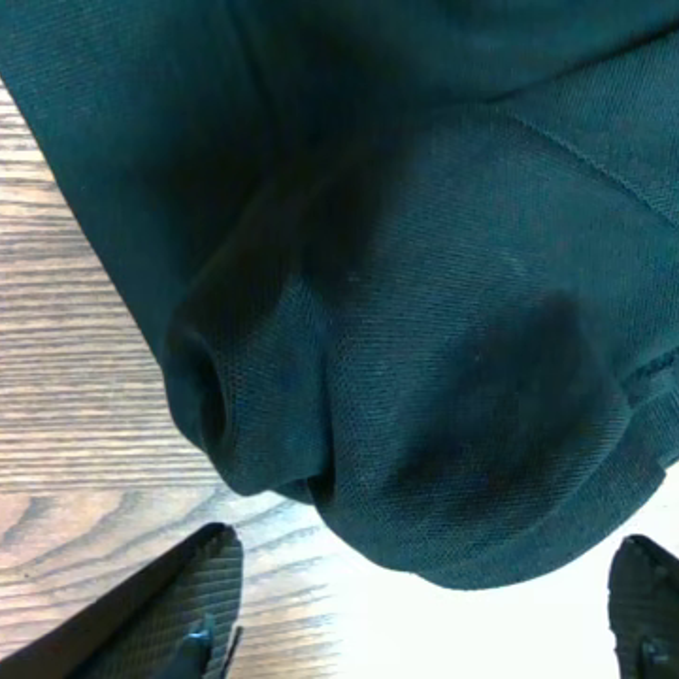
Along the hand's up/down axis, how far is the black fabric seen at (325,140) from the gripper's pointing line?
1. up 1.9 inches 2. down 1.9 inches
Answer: 1
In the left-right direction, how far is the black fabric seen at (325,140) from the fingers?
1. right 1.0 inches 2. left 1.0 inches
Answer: 2
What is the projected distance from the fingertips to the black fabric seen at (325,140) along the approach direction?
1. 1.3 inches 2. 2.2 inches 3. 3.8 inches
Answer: 3
